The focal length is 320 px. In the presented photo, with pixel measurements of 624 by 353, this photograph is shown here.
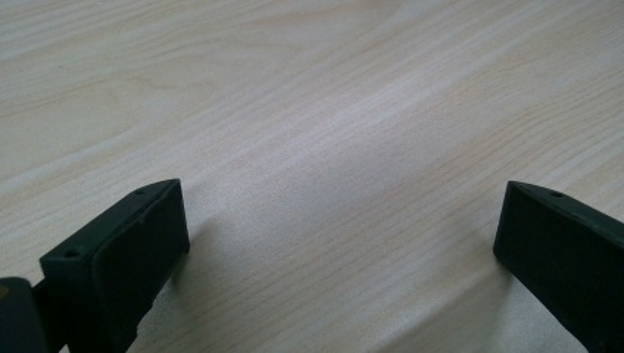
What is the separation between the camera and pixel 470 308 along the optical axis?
0.09m

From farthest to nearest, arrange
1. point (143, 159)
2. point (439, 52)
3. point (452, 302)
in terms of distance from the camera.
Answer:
point (439, 52) > point (143, 159) > point (452, 302)

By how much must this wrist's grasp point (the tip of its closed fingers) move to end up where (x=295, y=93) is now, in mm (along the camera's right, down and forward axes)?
(-16, -40, 13)

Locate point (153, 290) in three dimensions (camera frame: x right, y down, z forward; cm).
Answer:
(-3.6, 2.6, 7.2)

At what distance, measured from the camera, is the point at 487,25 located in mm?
142

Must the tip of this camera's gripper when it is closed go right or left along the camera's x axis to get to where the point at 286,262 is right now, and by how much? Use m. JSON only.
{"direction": "left", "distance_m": 0.018}

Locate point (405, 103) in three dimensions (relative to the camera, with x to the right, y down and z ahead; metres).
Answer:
(0.036, -0.028, 0.124)

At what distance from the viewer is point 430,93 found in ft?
0.41

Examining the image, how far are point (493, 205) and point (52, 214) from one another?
0.15 metres

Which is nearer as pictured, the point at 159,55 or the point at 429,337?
the point at 429,337

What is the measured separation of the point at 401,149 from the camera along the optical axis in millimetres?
115

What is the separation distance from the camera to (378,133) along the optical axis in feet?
0.39

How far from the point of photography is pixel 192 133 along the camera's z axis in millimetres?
119

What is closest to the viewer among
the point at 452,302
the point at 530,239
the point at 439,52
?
the point at 530,239

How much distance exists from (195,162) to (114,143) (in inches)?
1.28

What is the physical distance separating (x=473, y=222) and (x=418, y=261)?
0.02 m

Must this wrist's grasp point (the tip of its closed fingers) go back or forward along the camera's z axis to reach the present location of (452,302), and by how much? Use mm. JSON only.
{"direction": "back", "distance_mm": 19}

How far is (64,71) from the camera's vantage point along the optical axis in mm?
132

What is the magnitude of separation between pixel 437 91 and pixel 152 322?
0.418 ft

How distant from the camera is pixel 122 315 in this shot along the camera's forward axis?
0.06 meters

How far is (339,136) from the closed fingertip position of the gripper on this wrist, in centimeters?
2.3

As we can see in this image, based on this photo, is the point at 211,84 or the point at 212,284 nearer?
the point at 212,284

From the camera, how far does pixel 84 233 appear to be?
0.06m

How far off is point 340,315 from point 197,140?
0.08 meters

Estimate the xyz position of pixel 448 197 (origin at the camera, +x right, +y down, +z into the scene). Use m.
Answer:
(0.046, 0.007, 0.108)

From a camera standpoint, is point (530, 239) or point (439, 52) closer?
point (530, 239)
